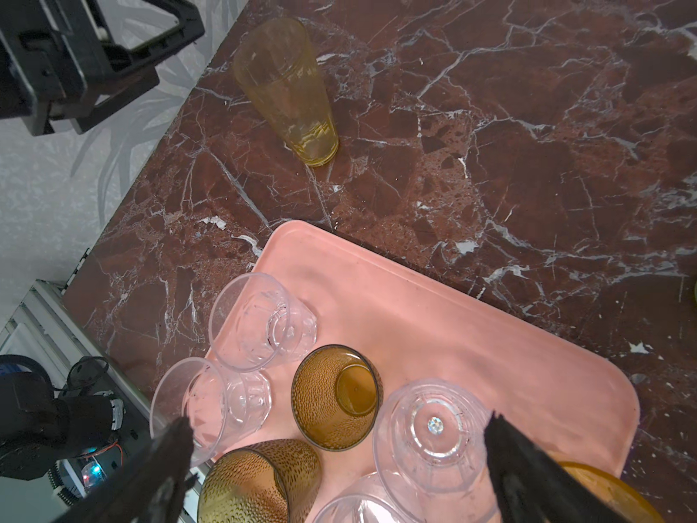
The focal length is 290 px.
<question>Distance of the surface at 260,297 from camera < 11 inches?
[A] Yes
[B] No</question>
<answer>B</answer>
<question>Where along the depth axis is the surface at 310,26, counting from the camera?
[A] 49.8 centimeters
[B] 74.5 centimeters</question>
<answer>A</answer>
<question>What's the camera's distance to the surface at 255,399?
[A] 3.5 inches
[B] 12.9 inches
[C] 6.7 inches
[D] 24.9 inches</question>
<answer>B</answer>
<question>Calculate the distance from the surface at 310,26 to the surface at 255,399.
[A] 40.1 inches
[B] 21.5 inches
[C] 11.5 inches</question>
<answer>B</answer>
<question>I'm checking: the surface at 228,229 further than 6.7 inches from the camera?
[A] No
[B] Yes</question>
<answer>B</answer>
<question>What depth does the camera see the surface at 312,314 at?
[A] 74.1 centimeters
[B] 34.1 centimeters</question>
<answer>B</answer>
